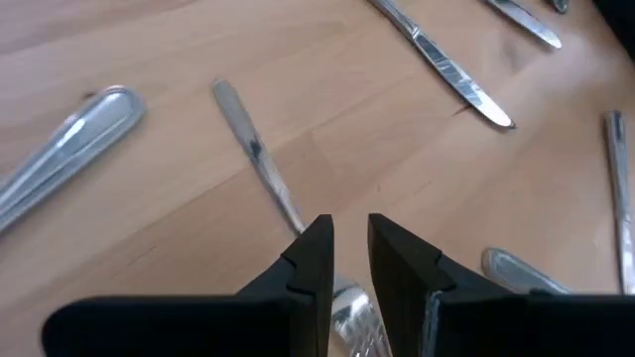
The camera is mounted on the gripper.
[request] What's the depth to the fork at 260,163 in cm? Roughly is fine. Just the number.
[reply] 17
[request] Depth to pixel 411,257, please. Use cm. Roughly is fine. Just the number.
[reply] 7
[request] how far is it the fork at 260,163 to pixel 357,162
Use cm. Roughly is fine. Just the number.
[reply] 6
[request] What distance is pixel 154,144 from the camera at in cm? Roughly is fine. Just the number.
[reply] 15
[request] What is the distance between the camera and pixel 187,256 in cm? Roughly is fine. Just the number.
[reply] 14
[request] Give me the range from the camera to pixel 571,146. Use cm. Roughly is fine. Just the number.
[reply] 28
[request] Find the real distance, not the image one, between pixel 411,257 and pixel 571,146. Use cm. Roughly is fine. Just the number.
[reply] 29
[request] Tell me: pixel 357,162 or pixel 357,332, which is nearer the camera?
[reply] pixel 357,332
